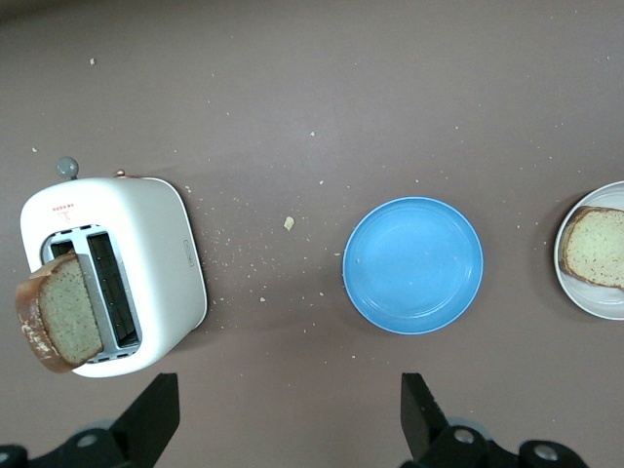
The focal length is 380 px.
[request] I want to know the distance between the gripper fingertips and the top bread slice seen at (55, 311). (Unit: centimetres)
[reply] Around 30.4 centimetres
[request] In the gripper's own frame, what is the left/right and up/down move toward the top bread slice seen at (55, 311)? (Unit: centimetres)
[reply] Left by 23.7 centimetres; down by 2.4 centimetres
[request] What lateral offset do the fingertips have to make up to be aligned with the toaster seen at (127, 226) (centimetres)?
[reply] Left by 19.1 centimetres
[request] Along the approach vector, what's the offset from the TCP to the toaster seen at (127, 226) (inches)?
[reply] Around 9.5 inches
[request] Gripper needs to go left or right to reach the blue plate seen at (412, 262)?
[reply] Right
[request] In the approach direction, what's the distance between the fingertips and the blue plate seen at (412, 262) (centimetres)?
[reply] Around 38.7 centimetres
